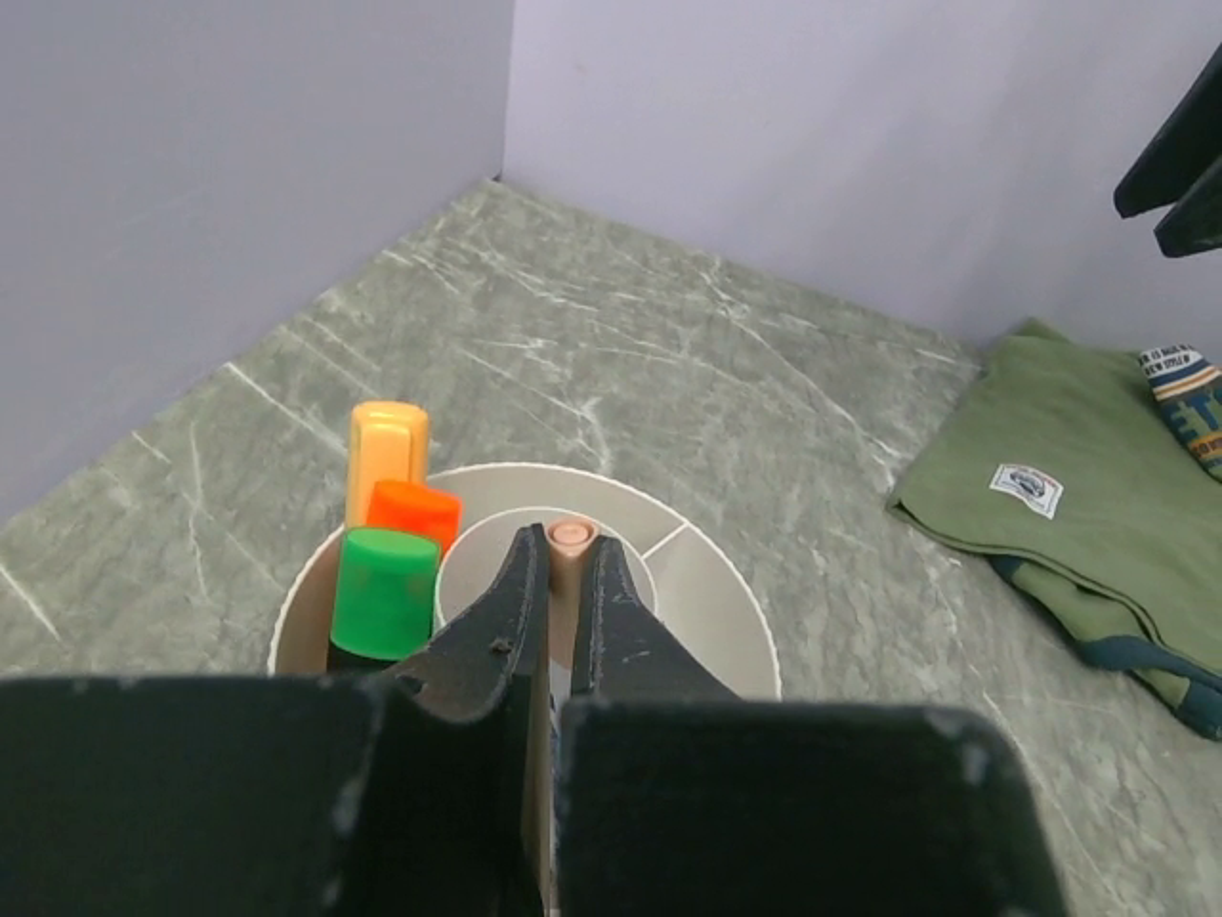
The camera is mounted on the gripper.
[INFO] distance camera to the orange-capped marker @ (422, 511): 213 mm
[INFO] distance camera to the green cap @ (388, 568): 192 mm
[INFO] measured distance the orange-capped marker @ (422, 511) to the green cap @ (388, 568): 25 mm
